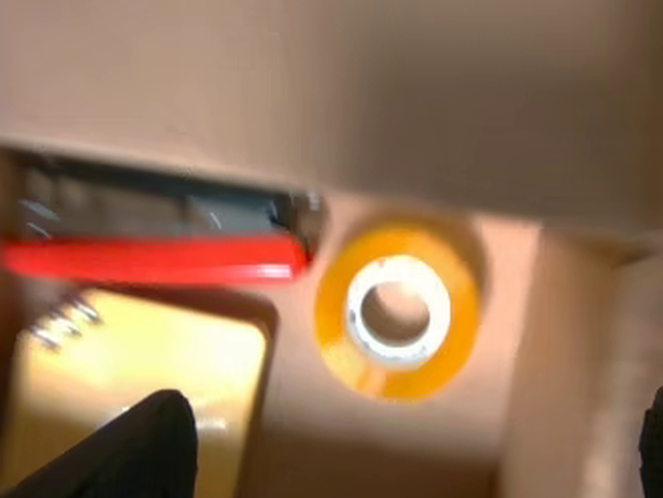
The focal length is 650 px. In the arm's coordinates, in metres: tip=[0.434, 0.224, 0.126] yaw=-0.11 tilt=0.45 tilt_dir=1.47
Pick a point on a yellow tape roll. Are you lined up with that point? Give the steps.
Yellow tape roll: at (400, 310)
Spot straight below the gripper: (414, 307)
Offset right in the picture ≈ -0.005 m
Offset up in the picture ≈ -0.001 m
Picture right, in the arm's axes = (cos(yaw), sin(yaw)) = (cos(-0.11), sin(-0.11)) = (0.994, -0.110)
Picture up, in the arm's axes = (-sin(yaw), cos(yaw)) = (0.110, 0.994)
Move = offset right · picture right + offset up · picture up = -0.005 · (0.994, -0.110) + (-0.001) · (0.110, 0.994) = (-0.005, 0.000) m
Goal = tip + move = (0.434, 0.224) + (-0.005, 0.000) = (0.429, 0.224) m
Distance to move = √((-0.005)² + 0.000²) = 0.005 m
Lined up (within 0.02 m)? 0.005 < 0.02, so yes
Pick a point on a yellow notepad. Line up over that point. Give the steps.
Yellow notepad: at (169, 354)
Spot straight below the gripper: (414, 307)
Offset right in the picture ≈ -0.084 m
Offset up in the picture ≈ -0.015 m
Picture right, in the arm's axes = (cos(yaw), sin(yaw)) = (cos(-0.11), sin(-0.11)) = (0.994, -0.110)
Picture up, in the arm's axes = (-sin(yaw), cos(yaw)) = (0.110, 0.994)
Move = offset right · picture right + offset up · picture up = -0.084 · (0.994, -0.110) + (-0.015) · (0.110, 0.994) = (-0.085, -0.006) m
Goal = tip + move = (0.434, 0.224) + (-0.085, -0.006) = (0.349, 0.218) m
Distance to move = √((-0.085)² + (-0.006)²) = 0.085 m
Lined up before the move (within 0.02 m)? 0.085 ≥ 0.02, so no
